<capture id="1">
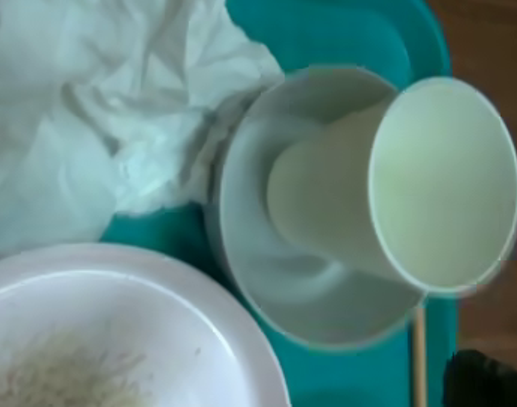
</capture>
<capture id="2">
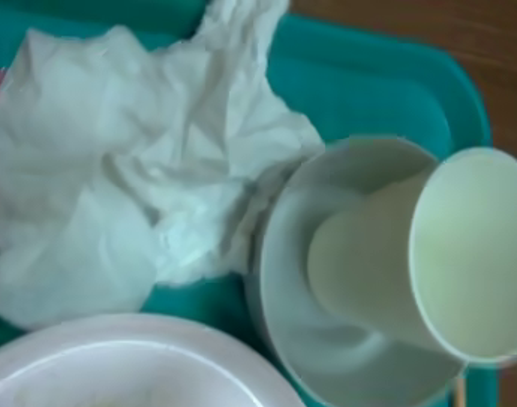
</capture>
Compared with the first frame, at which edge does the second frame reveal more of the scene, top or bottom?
top

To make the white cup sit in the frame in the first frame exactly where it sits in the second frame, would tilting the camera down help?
no

